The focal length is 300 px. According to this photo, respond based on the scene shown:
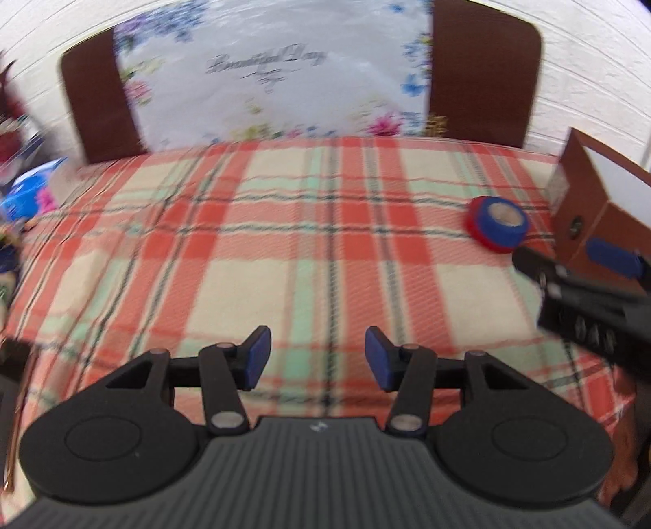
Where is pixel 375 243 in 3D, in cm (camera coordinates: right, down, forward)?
(5.0, -1.8, 25.6)

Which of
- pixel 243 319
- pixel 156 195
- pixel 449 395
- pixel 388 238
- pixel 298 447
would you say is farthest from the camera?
pixel 156 195

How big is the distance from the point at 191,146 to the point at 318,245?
0.31 meters

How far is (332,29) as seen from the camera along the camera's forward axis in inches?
12.02

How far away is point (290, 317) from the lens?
0.690 feet

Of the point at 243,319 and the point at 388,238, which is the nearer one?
the point at 243,319

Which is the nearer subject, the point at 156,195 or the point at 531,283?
the point at 531,283

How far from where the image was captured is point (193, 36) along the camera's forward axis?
0.30 metres

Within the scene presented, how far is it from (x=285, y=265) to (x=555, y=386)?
0.760 ft

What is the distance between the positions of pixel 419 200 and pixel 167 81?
38.2cm

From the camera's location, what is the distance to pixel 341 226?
0.27m

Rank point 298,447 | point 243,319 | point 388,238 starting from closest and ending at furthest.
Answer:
point 298,447 → point 243,319 → point 388,238

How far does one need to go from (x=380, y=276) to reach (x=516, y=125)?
39.0 cm

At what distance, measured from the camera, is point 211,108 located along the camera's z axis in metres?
0.39

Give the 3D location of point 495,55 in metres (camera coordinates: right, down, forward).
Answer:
(0.257, -0.301, 0.305)

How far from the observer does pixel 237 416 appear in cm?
6.2

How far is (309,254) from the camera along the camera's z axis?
0.819 feet

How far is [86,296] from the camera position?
219 millimetres

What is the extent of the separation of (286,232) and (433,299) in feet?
0.45

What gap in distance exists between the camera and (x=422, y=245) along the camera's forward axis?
0.831ft

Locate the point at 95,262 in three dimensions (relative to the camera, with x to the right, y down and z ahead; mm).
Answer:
(-218, -1, 241)

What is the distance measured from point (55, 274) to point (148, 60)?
0.32 meters

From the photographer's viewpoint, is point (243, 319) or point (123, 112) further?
point (123, 112)
